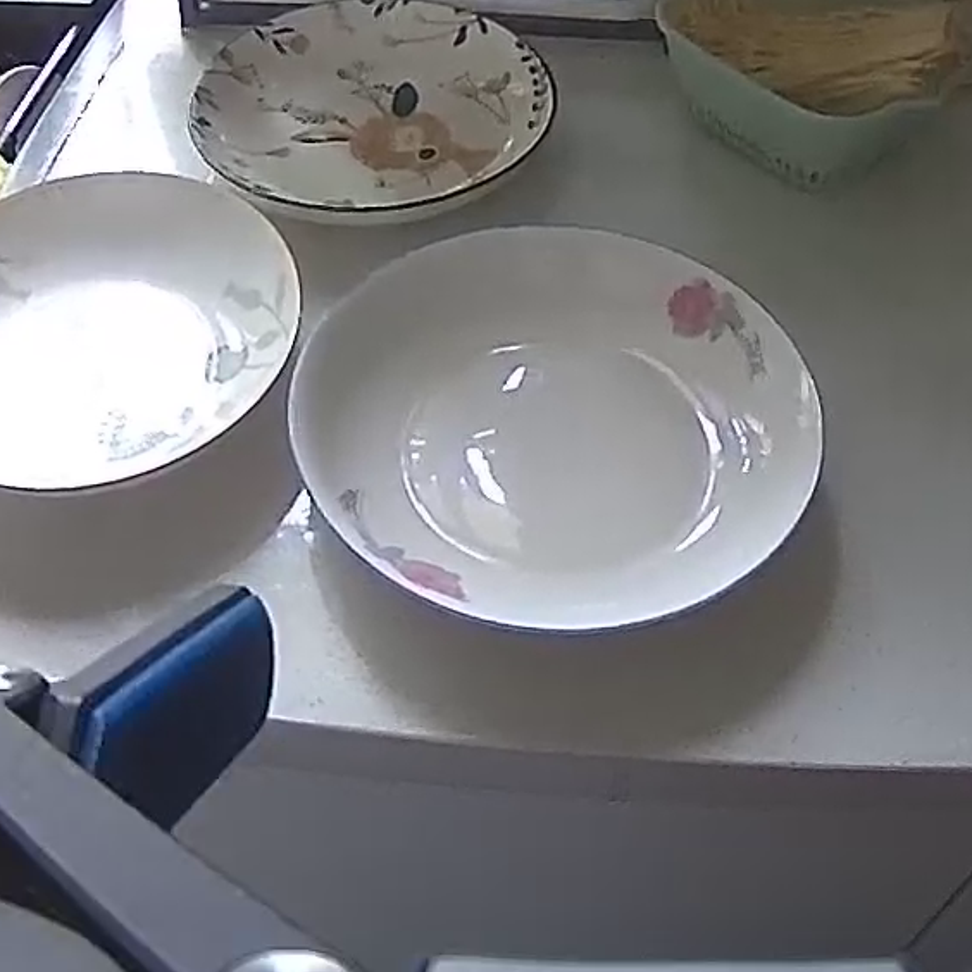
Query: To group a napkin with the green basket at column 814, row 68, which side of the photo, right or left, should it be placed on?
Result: right
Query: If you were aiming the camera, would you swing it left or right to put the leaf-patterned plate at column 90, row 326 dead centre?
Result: left
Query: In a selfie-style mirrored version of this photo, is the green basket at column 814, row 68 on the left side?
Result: yes
